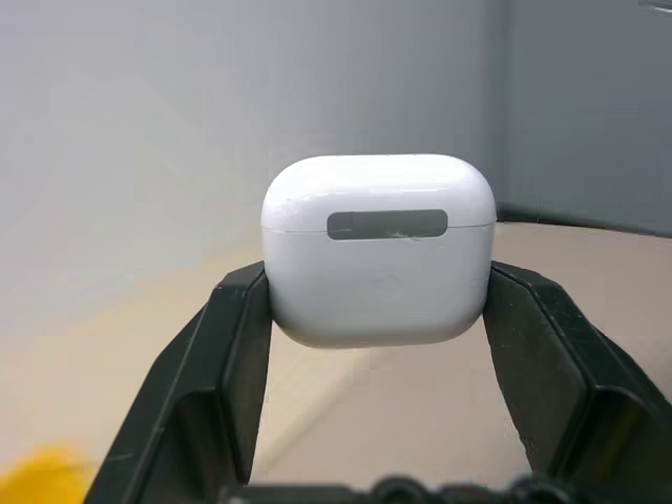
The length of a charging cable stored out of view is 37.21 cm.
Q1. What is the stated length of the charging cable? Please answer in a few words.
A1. 37.21 cm

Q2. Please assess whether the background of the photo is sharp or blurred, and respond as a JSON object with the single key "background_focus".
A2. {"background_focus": "blurred"}

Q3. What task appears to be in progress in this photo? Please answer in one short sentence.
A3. A gripper is holding a small white case between its two dark jaws.

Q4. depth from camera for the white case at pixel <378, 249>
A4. It's 3.3 inches away.

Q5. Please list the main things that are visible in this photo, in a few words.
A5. White case, dark gripper jaws, pale surface, grey background, yellow patch

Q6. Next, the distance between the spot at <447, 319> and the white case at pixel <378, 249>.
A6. That's roughly 0.9 inches.

